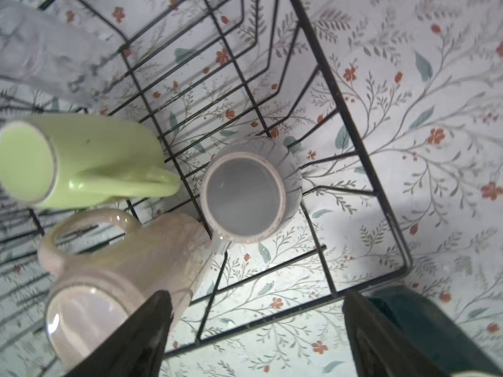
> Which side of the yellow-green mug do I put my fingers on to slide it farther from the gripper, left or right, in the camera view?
Right
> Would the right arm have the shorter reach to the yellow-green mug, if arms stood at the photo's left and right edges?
No
